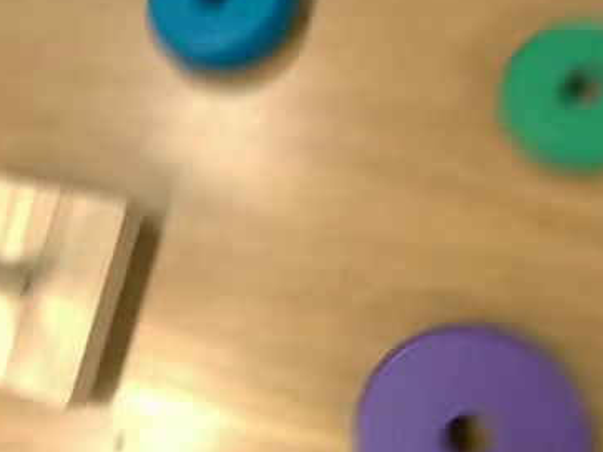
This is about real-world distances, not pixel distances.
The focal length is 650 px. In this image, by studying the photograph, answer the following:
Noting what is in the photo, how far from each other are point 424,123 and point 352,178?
0.119 ft

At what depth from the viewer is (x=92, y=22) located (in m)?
0.314

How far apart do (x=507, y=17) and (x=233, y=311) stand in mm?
164

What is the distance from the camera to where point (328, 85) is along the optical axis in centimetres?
27.7

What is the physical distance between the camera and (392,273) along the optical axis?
250 mm

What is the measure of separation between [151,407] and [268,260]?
7.6 cm

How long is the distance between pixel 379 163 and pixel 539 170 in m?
0.061

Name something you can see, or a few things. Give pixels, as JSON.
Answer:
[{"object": "purple ring", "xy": [407, 451]}]

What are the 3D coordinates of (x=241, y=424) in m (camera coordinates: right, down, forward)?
(-0.023, 0.077, 0.248)

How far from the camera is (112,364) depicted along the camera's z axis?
0.872ft

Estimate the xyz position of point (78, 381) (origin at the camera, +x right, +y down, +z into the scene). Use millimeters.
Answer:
(-87, 61, 249)

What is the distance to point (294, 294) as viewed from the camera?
25.7cm

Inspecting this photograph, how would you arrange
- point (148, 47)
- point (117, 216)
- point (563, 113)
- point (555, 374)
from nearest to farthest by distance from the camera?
point (555, 374), point (563, 113), point (117, 216), point (148, 47)

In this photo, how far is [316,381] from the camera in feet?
0.806

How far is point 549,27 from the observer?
26.2 centimetres

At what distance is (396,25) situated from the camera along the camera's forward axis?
10.92 inches

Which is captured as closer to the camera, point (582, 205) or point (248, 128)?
point (582, 205)

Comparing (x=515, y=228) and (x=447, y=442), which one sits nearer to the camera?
(x=447, y=442)
